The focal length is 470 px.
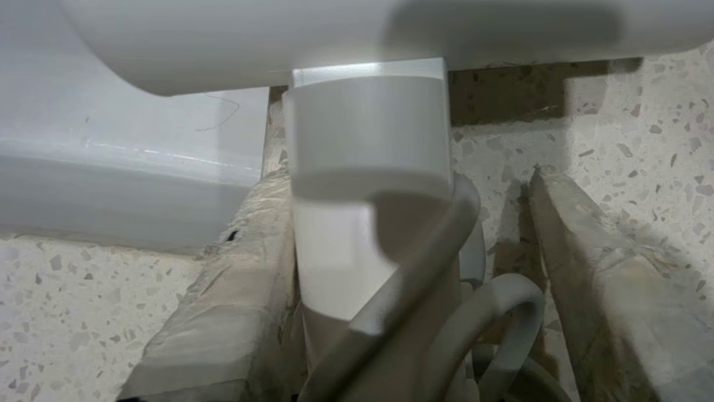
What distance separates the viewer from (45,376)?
0.145 meters

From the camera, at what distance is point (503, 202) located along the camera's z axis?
13.1 cm

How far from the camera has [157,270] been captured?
0.140m

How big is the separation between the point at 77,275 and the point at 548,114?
144 millimetres

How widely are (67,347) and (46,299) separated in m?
0.016

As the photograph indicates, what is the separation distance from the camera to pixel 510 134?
0.130m

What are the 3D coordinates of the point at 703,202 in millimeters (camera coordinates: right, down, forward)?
(98, 0, 126)

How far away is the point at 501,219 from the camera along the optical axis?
13.1 centimetres

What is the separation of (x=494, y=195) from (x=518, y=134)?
0.060 ft

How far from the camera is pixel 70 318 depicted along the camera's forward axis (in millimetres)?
143

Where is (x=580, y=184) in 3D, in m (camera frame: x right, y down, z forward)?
(0.063, -0.005, 0.129)

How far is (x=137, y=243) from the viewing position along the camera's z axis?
0.459ft

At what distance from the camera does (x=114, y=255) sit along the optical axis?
14.1 centimetres

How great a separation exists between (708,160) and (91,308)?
18.3cm

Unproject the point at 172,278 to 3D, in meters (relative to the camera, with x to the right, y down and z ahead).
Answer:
(-0.054, 0.023, 0.140)

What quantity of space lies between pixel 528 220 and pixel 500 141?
2.4 cm

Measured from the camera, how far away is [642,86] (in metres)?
0.125

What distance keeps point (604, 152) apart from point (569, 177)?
0.039 feet
